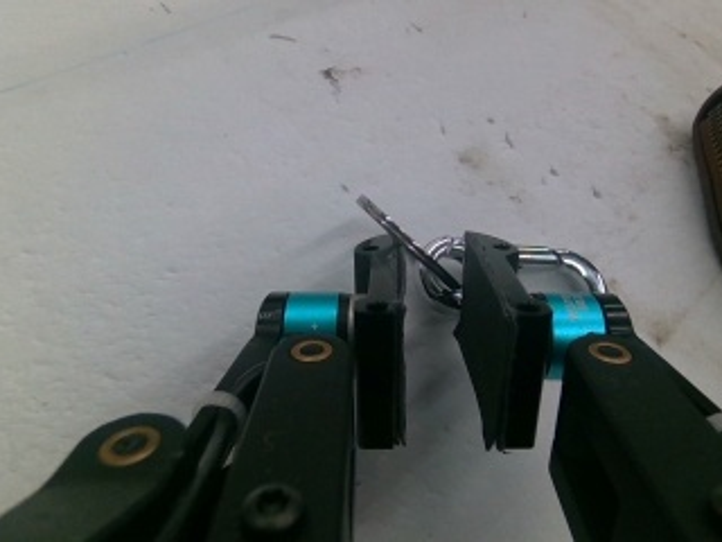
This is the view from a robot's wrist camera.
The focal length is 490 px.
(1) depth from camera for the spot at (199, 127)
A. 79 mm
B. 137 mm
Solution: B.
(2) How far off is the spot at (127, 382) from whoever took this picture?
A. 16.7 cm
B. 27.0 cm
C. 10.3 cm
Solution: C.
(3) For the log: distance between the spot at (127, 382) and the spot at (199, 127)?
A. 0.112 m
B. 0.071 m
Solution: B.
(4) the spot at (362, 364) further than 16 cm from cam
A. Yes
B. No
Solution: B.
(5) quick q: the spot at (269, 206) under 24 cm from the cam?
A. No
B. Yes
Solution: B.
